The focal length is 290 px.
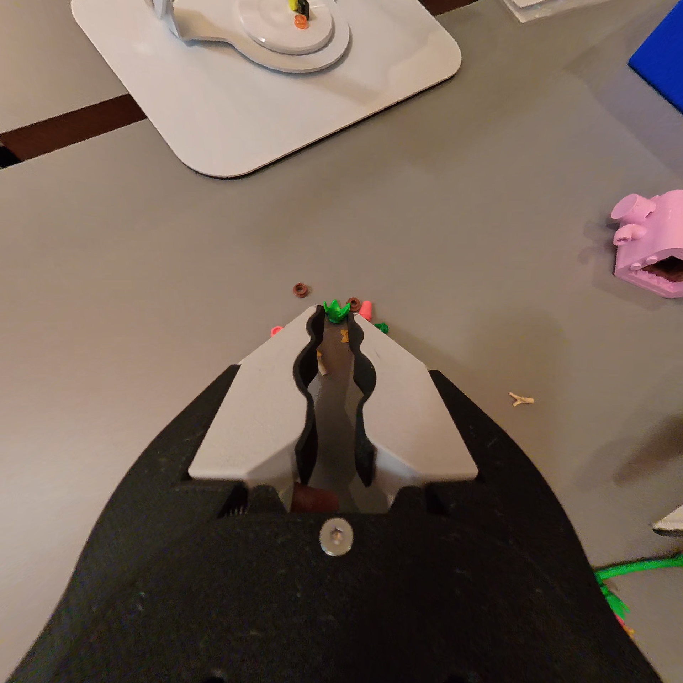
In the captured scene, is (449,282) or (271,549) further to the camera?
(449,282)

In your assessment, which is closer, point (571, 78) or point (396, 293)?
point (396, 293)

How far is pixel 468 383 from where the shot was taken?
0.522ft

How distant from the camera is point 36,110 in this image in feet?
0.522

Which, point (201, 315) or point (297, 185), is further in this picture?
point (297, 185)

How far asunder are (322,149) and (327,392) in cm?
15.2

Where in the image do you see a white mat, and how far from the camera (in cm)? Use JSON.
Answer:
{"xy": [266, 111], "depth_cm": 17.8}

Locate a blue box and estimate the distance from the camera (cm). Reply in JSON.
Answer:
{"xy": [661, 63], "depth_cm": 23.5}

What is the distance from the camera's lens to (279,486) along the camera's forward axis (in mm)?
69

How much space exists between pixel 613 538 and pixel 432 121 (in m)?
0.274

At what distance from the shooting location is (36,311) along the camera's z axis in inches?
5.32

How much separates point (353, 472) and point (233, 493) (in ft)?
0.295

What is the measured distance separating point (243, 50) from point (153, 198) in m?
0.114

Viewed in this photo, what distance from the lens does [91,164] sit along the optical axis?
6.17 inches

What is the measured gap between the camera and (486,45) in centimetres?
22.9

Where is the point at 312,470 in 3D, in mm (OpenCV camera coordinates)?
(-14, 62, 137)

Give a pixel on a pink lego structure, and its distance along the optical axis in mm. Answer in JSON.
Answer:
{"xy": [650, 247], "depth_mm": 170}

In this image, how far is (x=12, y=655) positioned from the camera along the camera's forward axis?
106mm

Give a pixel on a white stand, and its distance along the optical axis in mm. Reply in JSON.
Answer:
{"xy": [295, 44], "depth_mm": 183}

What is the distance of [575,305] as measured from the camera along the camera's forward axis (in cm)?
18.2

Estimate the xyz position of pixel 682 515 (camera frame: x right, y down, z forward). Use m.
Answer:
(0.133, 0.068, 0.111)
